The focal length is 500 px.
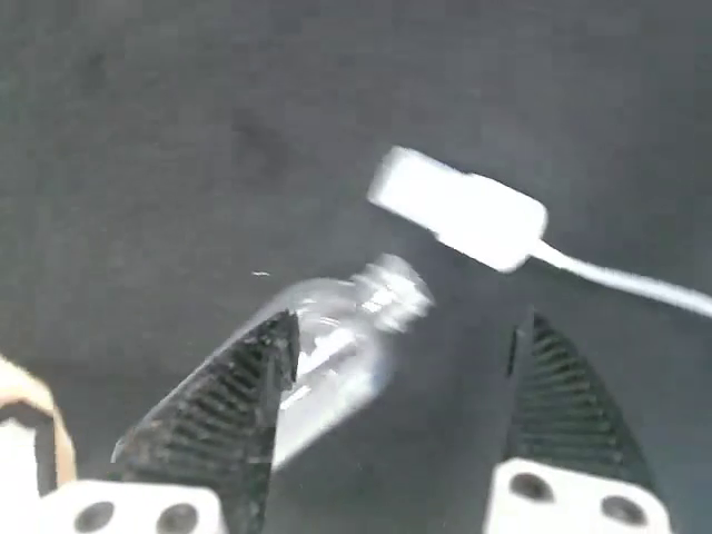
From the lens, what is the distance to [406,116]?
0.471ft

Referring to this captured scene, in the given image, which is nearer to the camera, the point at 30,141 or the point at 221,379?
the point at 221,379

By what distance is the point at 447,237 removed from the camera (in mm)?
160

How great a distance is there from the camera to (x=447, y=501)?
213 mm

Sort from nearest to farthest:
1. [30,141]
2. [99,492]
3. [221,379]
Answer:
[99,492] < [221,379] < [30,141]

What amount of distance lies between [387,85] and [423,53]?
0.040ft

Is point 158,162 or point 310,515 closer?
point 158,162

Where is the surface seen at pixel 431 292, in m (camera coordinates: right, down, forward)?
(0.027, 0.010, 0.169)

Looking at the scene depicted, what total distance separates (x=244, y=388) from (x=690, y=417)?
0.620 ft

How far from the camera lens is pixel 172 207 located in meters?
0.150

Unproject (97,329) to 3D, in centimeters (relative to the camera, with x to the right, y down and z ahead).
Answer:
(-8.2, 2.3, 16.6)

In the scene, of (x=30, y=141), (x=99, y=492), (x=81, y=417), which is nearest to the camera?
(x=99, y=492)

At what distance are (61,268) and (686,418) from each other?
0.772 ft

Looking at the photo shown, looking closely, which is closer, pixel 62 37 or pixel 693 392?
pixel 62 37

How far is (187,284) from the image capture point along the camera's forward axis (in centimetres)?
16.1

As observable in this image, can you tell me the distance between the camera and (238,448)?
0.089 m

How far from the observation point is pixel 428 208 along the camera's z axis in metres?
0.155

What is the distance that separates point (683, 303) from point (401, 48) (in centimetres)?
13.2

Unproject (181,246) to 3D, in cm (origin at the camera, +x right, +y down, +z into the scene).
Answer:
(-5.1, -0.4, 15.5)

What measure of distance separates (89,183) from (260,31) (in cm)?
6.5

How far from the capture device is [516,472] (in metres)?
0.078

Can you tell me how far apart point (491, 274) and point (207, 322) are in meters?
0.096

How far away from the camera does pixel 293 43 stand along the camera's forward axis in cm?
13.3
